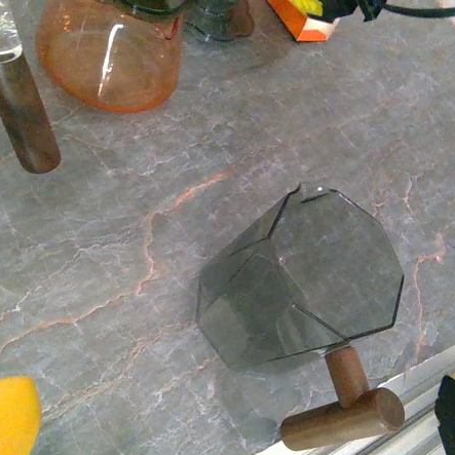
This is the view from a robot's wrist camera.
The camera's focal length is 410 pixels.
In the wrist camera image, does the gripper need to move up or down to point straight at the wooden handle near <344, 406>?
Camera frame says down.
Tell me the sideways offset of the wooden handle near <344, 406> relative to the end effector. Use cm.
Just about 5.3cm to the right.
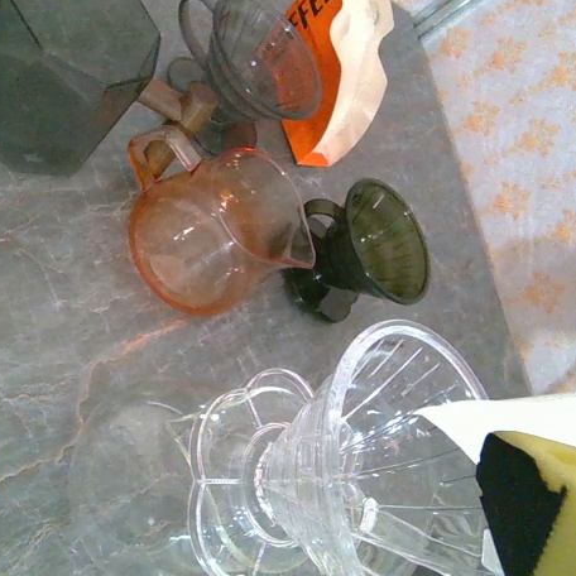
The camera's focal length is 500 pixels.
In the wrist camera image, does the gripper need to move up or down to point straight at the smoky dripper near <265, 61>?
Camera frame says up.
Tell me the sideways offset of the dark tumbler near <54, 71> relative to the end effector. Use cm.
Just about 8.6cm to the left.
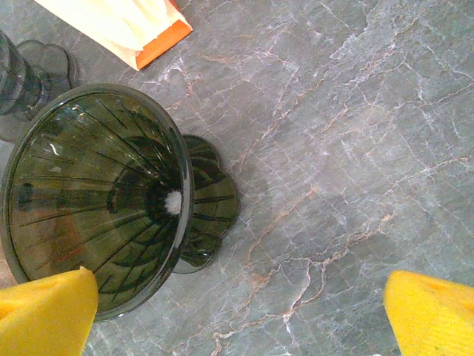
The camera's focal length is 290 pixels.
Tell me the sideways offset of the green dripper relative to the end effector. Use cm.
Just about 8.6cm to the left.
